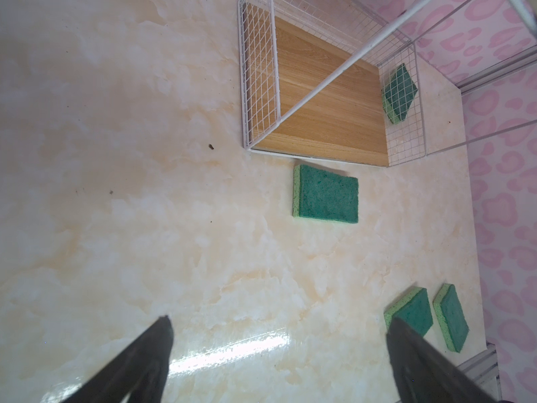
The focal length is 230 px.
Estimate how far the green sponge near <325, 192> sits to the left or right of the gripper tips.
[A] right 6.7 cm
[B] left 6.7 cm
[A] right 6.7 cm
